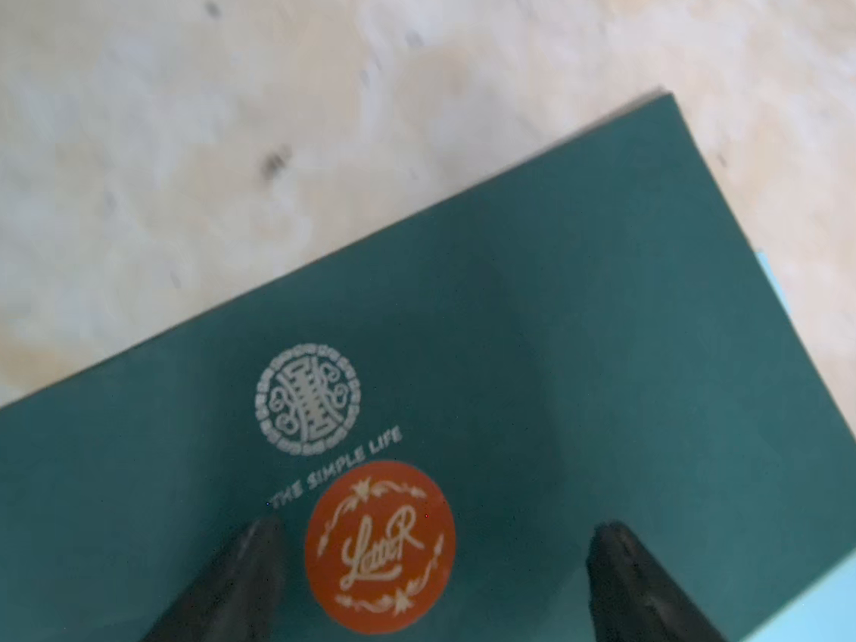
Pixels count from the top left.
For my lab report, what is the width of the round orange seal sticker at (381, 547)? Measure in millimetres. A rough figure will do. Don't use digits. twenty-seven millimetres
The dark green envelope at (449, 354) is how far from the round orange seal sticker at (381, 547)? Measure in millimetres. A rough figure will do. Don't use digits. thirty-six millimetres
